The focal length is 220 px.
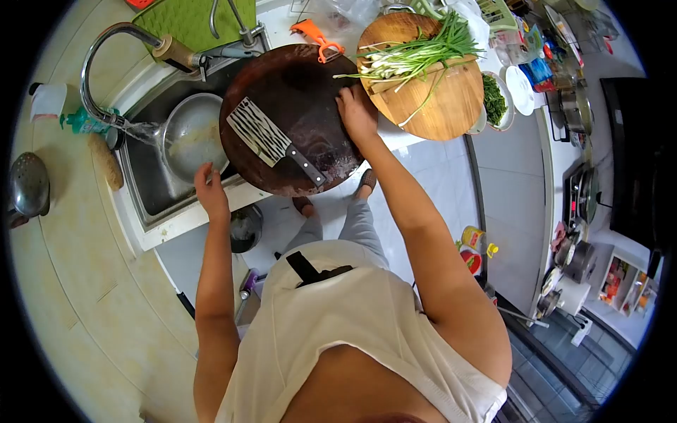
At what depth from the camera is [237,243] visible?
1.199 metres

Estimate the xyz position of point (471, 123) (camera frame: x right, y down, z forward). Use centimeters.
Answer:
(29.3, -17.1, 39.5)

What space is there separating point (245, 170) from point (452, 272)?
471mm

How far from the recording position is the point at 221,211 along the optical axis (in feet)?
1.304

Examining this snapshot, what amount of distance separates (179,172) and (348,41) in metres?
0.697

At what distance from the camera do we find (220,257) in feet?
1.226

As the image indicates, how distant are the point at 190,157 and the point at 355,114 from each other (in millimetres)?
572

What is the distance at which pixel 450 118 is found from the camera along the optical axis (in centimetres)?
39.2

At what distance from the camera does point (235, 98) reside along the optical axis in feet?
1.454

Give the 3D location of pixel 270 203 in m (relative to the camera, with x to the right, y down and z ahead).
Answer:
(-0.420, 0.022, 1.273)

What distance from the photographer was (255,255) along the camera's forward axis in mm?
1322

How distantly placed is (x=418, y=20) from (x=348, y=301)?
57.5 cm

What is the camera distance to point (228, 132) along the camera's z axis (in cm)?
46.1

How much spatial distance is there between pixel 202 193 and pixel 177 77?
0.417 metres

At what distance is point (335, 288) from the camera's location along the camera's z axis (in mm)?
313

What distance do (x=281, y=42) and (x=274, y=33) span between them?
0.045 metres

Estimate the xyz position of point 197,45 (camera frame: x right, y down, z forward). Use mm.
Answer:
(-374, -409, 366)

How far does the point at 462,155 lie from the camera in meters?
1.371
